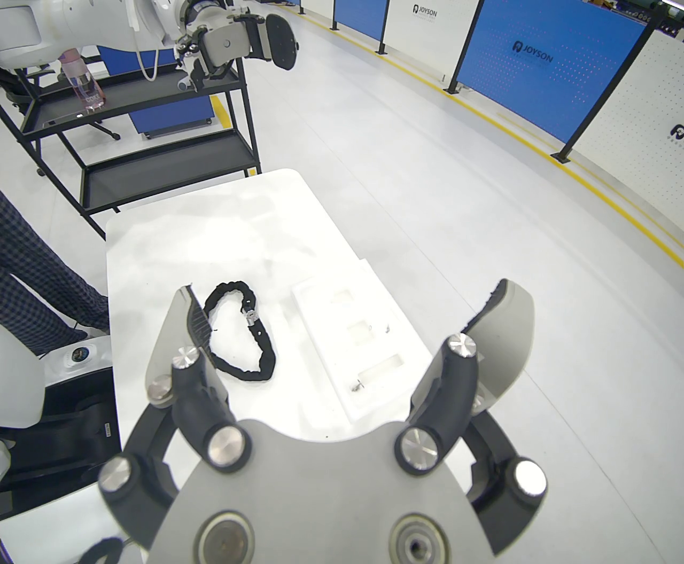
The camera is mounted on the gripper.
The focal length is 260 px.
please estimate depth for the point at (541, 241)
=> 1.58m.
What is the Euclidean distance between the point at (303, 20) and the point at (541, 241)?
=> 4.82m.
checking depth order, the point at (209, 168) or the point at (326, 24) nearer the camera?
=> The point at (209, 168).
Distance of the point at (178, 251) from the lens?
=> 0.67m.
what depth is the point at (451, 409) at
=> 0.07m.
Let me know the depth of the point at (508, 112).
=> 2.46m.
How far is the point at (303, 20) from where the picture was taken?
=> 3.86m.
